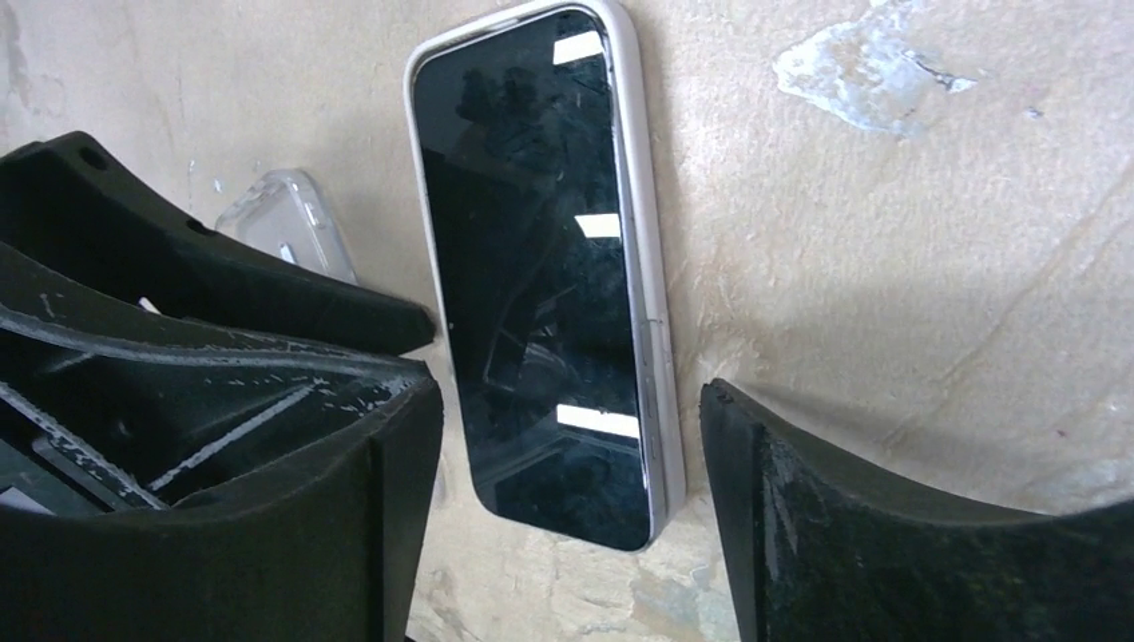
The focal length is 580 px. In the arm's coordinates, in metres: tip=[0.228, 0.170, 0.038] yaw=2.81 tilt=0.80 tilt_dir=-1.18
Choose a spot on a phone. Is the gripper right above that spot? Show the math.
Phone: at (526, 94)
Spot straight below the gripper: (600, 372)
Offset right in the image ≈ -0.023 m
Offset up in the image ≈ 0.073 m
Image right, in the arm's axes = (cos(yaw), sin(yaw)) = (cos(2.81), sin(2.81)) = (-0.946, 0.326)
Image up, in the arm's axes = (-sin(yaw), cos(yaw)) = (-0.326, -0.946)
Move = offset right * image right + offset up * image up = -0.023 * (-0.946, 0.326) + 0.073 * (-0.326, -0.946) = (-0.002, -0.077) m
New position = tip + move = (0.228, 0.170) + (-0.002, -0.077) = (0.226, 0.093) m
Length of the move = sqrt((-0.002)^2 + (-0.077)^2) = 0.077 m
Lined up (within 0.02 m)? 0.077 >= 0.02, so no
